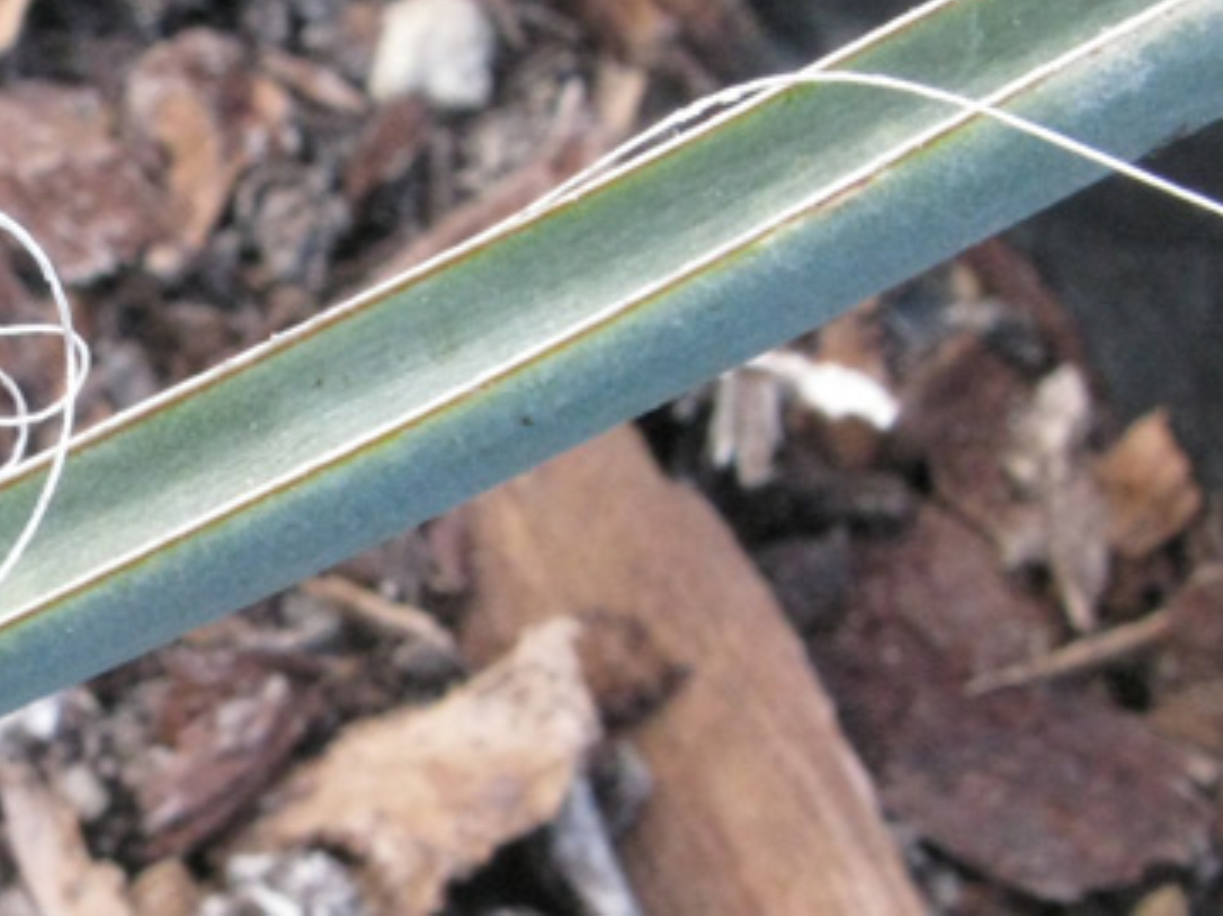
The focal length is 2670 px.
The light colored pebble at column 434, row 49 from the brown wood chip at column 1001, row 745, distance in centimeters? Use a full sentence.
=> The light colored pebble at column 434, row 49 and the brown wood chip at column 1001, row 745 are 7.6 cm apart.
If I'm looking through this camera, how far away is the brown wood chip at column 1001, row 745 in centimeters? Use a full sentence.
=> The brown wood chip at column 1001, row 745 appears at a camera distance of 21.1 cm.
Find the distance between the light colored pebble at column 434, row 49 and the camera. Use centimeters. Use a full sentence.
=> The light colored pebble at column 434, row 49 appears at a camera distance of 23.1 cm.
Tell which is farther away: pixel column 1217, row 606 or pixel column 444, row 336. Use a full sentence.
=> Of the two, pixel column 1217, row 606 and pixel column 444, row 336, the farther is pixel column 1217, row 606.
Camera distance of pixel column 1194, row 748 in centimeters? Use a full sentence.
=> The depth of pixel column 1194, row 748 is 21.5 cm.
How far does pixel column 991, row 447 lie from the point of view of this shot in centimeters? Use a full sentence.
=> Along the camera's viewing axis, pixel column 991, row 447 is 22.6 cm out.
